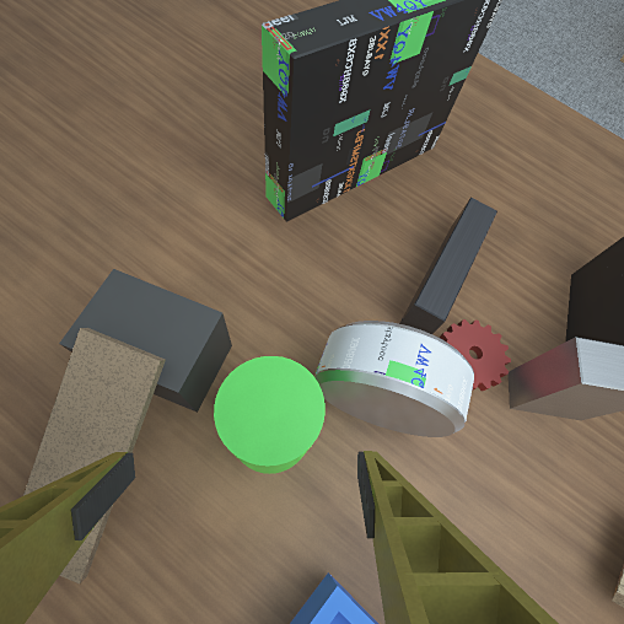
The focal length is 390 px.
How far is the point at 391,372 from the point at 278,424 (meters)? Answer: 0.06
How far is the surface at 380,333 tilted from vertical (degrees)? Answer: 63
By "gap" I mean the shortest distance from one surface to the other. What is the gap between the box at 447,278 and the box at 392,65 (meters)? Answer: 0.07
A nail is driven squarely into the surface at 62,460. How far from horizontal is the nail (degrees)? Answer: 61
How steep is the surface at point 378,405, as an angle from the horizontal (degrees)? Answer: 90
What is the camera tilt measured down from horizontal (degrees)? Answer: 64
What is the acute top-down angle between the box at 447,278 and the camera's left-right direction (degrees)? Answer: 60
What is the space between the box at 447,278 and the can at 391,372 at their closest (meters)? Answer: 0.04
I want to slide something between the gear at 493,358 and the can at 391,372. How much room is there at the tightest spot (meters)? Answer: 0.02
